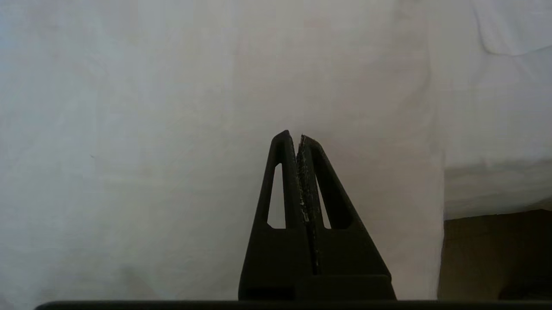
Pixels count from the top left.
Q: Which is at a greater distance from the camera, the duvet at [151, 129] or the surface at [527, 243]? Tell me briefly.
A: The surface at [527, 243] is the more distant one.
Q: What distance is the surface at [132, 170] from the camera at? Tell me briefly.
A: Roughly 16.7 cm.
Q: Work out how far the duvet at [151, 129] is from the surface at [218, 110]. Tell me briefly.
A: approx 4.3 cm
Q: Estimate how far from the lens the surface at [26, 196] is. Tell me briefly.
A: I'd say 17.5 cm.
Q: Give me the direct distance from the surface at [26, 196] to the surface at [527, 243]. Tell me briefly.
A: Roughly 83.3 cm.
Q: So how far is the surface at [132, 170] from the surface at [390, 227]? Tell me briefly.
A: Straight line: 16.3 cm.
